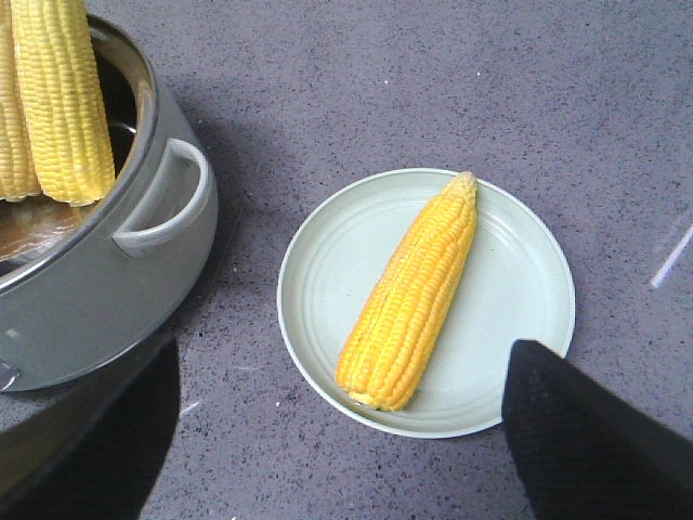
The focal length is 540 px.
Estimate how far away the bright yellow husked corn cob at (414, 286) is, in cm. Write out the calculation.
Actual span ≈ 4.7 cm
Edges: (384, 273), (450, 303)
Apparent span = √((450 − 384)² + (303 − 273)²) = 72 px
Depth = focal length × actual span ÷ apparent span = 540 × 4.7 ÷ 72 = 35.2 cm
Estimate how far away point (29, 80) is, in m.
0.337
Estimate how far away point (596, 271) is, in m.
0.392
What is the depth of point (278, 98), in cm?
51.0
